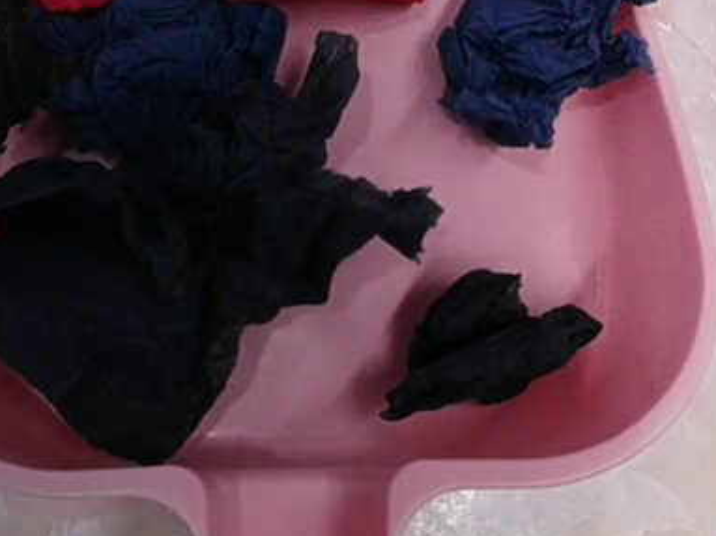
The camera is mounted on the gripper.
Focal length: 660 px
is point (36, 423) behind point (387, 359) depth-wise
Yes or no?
no
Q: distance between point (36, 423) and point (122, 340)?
24 millimetres
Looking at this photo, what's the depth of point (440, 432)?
110 millimetres
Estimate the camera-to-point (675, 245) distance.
103 millimetres
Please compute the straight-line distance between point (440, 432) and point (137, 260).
58 millimetres
